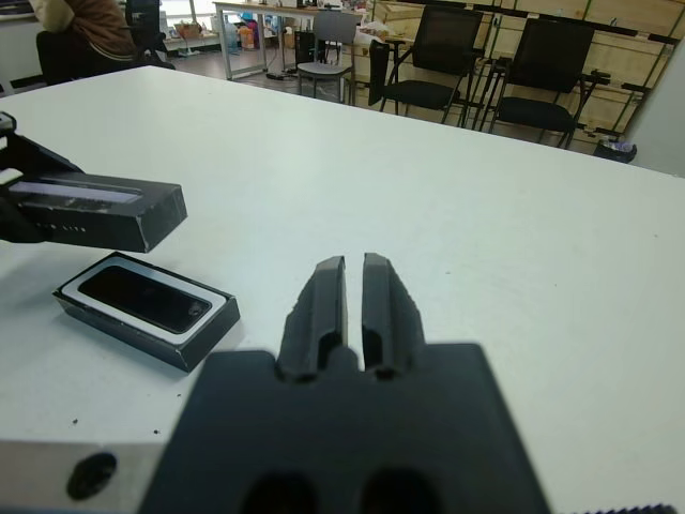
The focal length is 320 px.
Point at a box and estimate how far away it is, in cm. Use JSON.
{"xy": [122, 295], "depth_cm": 20.2}
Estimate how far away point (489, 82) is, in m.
2.188
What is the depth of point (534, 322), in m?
0.236
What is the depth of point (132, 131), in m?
0.482
